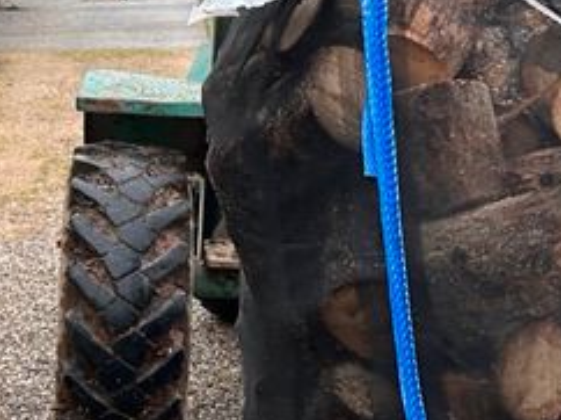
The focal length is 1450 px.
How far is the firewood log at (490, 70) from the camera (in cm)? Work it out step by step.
Endpoints: (496, 23), (497, 109)
True span ~ 11.4 cm
Apparent span = sqrt((497 - 496)**2 + (109 - 23)**2) = 86 px
Distance = focal length * true span / apparent span = 1450 * 11.4 / 86 = 192.2 cm
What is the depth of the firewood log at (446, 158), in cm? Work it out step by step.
Endpoints: (452, 81), (452, 214)
True span ~ 17.7 cm
Apparent span = 214 - 81 = 133 px
Distance = focal length * true span / apparent span = 1450 * 17.7 / 133 = 193.0 cm
